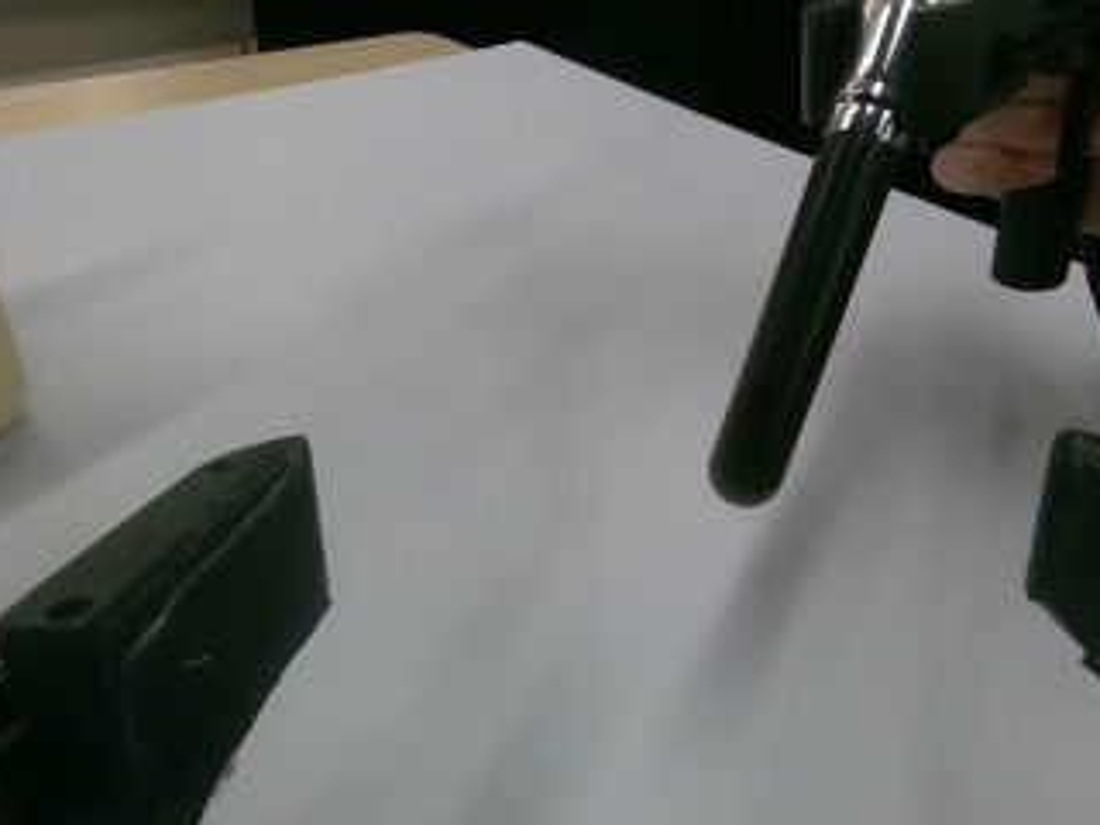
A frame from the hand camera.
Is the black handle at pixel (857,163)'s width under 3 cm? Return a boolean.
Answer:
true
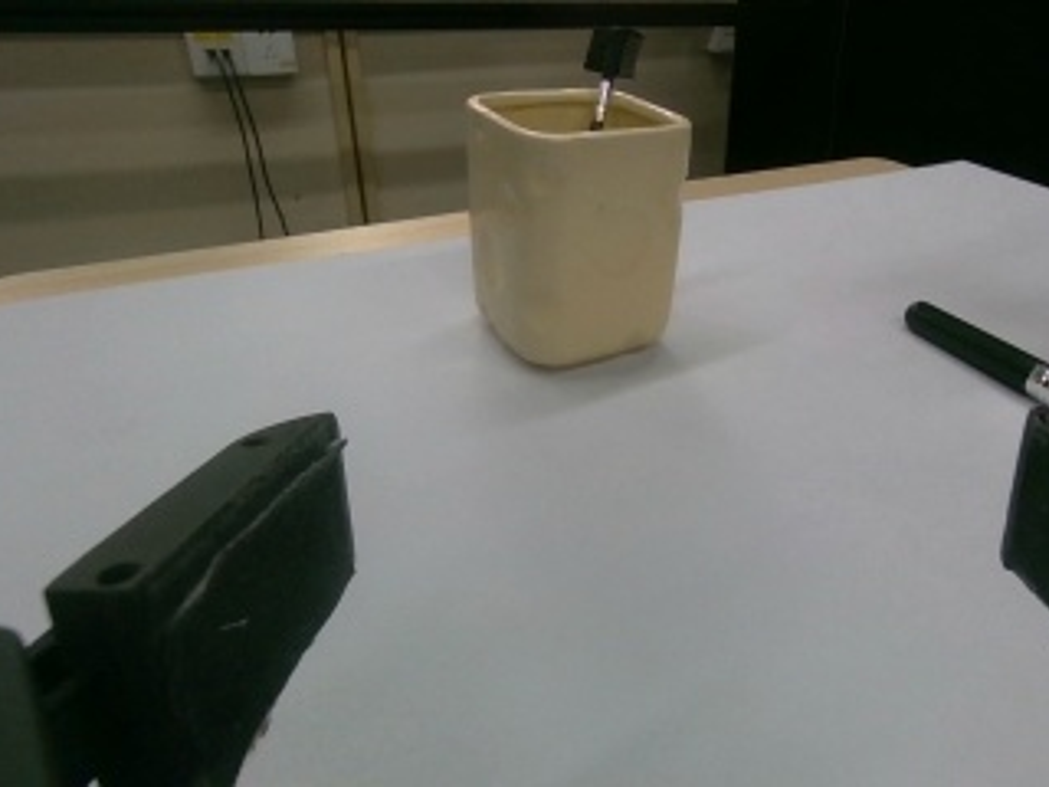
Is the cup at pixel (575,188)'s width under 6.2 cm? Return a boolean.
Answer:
false
